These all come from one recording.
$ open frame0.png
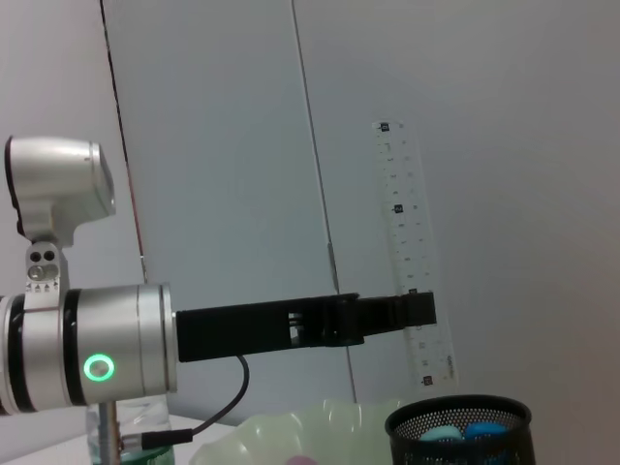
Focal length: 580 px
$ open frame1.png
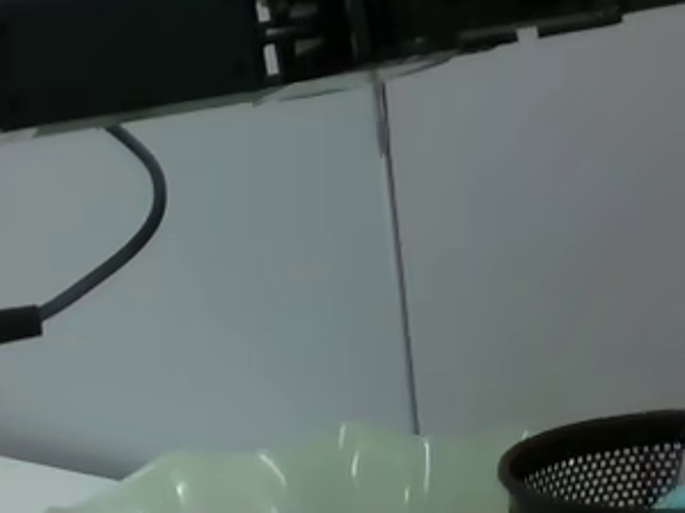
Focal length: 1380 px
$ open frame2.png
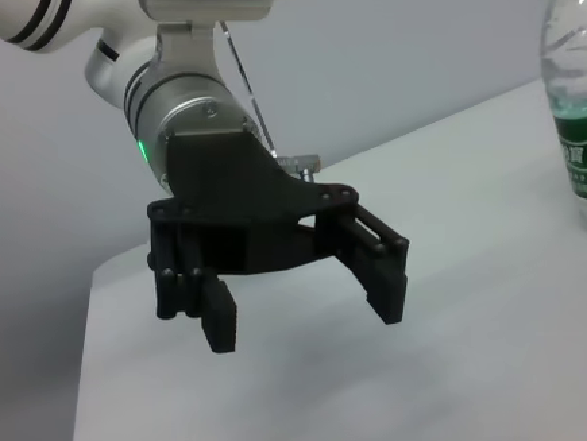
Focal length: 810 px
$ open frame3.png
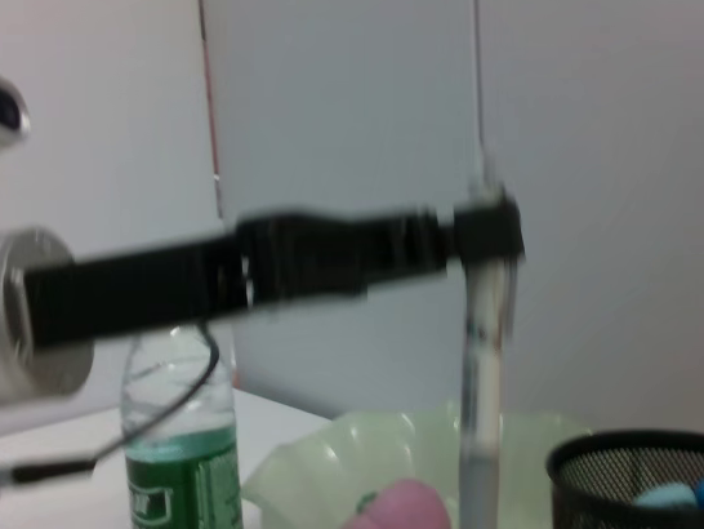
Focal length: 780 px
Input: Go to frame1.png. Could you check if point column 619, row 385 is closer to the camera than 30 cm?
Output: no
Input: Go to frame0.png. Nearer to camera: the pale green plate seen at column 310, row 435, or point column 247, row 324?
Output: point column 247, row 324
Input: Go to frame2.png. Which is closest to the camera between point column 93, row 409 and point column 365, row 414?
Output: point column 365, row 414
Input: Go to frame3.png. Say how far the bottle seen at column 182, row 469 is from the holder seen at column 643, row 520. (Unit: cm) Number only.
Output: 23.3
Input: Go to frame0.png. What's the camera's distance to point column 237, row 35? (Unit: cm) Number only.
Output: 66.7
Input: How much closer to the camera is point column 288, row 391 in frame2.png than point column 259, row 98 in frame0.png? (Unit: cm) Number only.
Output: 18.2
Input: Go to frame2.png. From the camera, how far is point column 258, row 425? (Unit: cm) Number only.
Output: 45.2
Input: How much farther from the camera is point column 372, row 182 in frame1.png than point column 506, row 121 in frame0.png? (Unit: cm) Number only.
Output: 12.2
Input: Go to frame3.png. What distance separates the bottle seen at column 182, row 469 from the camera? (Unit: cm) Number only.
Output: 40.2
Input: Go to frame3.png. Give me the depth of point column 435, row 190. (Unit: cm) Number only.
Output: 57.9
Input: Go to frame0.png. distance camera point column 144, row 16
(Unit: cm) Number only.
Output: 80.1
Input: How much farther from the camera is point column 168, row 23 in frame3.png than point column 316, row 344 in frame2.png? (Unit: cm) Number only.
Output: 30.0
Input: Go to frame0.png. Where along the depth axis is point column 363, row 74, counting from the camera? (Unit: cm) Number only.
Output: 54.4
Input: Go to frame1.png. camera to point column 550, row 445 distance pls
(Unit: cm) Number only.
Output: 34.8
